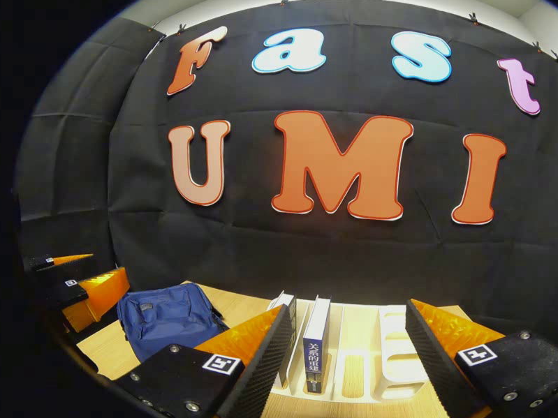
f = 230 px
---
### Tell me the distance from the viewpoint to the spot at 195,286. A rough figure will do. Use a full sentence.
The photo places the spot at 195,286 at a depth of 0.62 meters.

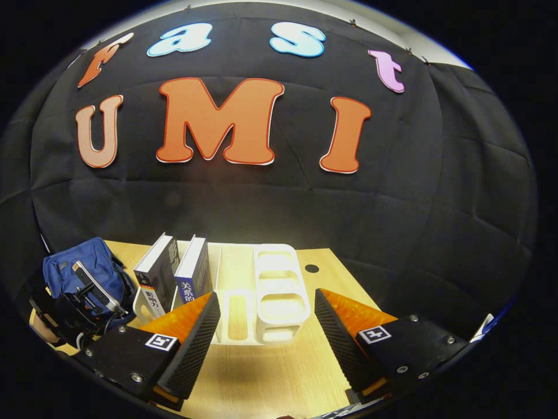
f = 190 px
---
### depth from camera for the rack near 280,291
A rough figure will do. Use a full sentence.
The depth at the rack near 280,291 is 0.35 meters.

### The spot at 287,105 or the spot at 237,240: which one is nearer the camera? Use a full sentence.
The nearer to the camera, of the spot at 287,105 and the spot at 237,240, is the spot at 287,105.

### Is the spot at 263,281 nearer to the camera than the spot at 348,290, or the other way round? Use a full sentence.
Of the spot at 348,290 and the spot at 263,281, the camera is closer to the spot at 263,281.

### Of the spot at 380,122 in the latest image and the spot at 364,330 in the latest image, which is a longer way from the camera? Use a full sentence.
Given the spot at 380,122 in the latest image and the spot at 364,330 in the latest image, the farther one from the lens is the spot at 380,122 in the latest image.

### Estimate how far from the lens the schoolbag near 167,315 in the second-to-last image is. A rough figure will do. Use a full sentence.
The camera sees the schoolbag near 167,315 in the second-to-last image at a depth of 0.46 meters.

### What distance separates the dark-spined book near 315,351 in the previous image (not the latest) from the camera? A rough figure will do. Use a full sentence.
In camera coordinates, the dark-spined book near 315,351 in the previous image (not the latest) has a depth of 0.28 meters.

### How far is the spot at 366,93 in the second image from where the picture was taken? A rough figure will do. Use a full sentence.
Along the camera's viewing axis, the spot at 366,93 in the second image is 0.52 meters out.

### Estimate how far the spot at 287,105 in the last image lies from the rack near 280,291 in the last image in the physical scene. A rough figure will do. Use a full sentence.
A string stretched from the rack near 280,291 in the last image to the spot at 287,105 in the last image would measure 0.56 meters.

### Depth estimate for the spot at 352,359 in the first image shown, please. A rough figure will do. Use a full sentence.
The spot at 352,359 in the first image shown lies at roughly 0.43 meters from the camera.

